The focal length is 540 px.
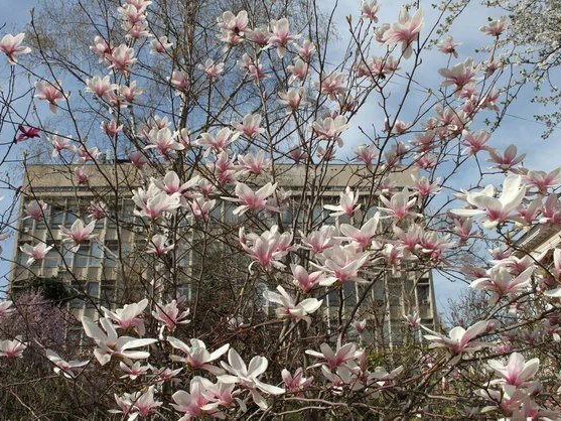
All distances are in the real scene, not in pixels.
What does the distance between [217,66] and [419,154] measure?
1092mm

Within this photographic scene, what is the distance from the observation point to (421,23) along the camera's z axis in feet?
5.79

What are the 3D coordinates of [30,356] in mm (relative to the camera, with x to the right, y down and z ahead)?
(-2572, 1499, 5507)

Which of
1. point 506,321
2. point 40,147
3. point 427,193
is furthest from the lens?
point 40,147

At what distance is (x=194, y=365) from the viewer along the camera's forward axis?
4.09ft

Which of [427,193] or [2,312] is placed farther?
[2,312]

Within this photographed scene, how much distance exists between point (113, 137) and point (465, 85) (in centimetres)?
159

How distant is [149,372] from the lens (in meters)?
2.04

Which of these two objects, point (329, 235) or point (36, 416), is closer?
point (329, 235)

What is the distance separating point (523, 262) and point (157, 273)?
145 cm

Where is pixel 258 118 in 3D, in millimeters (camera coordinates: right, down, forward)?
(-88, -365, 2130)

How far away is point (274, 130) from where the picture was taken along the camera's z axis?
5.23m

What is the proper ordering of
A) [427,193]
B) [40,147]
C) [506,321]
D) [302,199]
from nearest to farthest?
[427,193], [302,199], [506,321], [40,147]

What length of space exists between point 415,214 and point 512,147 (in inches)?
17.5

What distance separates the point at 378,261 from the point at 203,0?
2.54 meters

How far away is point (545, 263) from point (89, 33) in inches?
229

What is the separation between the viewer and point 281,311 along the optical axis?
1352 mm

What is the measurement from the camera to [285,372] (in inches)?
63.3

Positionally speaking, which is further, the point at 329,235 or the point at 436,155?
the point at 436,155

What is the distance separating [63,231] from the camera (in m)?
2.06

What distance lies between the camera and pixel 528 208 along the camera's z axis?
129 cm

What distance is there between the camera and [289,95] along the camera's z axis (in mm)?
2186

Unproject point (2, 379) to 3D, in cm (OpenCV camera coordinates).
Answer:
(-176, 107, 339)
